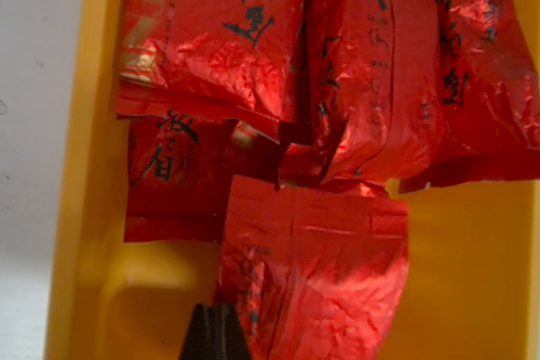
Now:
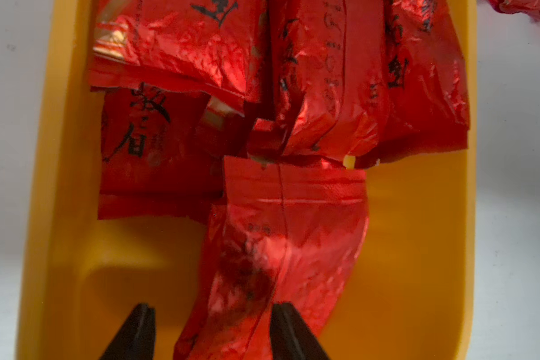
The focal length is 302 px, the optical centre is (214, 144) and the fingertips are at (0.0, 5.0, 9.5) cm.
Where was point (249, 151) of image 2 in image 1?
[281, 177]
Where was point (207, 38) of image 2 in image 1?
[240, 59]
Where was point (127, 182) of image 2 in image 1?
[154, 204]
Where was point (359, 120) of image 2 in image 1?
[409, 143]
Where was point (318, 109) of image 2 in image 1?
[362, 136]
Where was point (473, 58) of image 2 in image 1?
out of view
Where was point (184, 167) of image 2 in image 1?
[212, 191]
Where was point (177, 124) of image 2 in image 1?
[205, 146]
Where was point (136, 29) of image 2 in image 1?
[164, 52]
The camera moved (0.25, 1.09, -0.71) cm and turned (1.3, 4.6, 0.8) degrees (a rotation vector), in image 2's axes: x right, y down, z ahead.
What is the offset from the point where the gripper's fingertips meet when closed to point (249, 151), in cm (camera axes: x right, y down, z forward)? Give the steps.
In image 1: (281, 177)
Lens distortion: small, but non-square pixels can throw off triangulation
Estimated depth: about 11.4 cm
Right of the camera = (x - centre x) * depth / focal length = (249 - 214) * 11.4 / 302 = 1.3 cm
Down from the camera = (y - centre y) * depth / focal length = (151 - 144) * 11.4 / 302 = 0.3 cm
Offset = (right, down, depth) - fingertips = (1.3, 0.3, 11.4) - (0.0, 5.0, 9.5) = (1.3, -4.7, 1.9) cm
Between the fingers? no
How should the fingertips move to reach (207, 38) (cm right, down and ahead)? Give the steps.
In image 1: (240, 59)
Lens distortion: small
With the camera's turn undone = (240, 59) rotated by (-1.3, -4.6, -0.8) degrees = (214, 66)
Shift in y = 66 - 38 = 28 px
Pixels from centre = 66 - 144 = -78 px
Depth = (focal length * move down - pixels from centre * move ahead) / shift = (302 * 1.09 - (-78) * (-0.71)) / 28 = (329.18 - 55.38) / 28 = 273.8 / 28 = 9.8 cm
Right of the camera: about -0.2 cm
Down from the camera: about -3.2 cm
Offset = (right, down, depth) - fingertips = (-0.2, -3.2, 9.8) - (0.0, 5.0, 9.5) = (-0.2, -8.2, 0.3) cm
Between the fingers? no
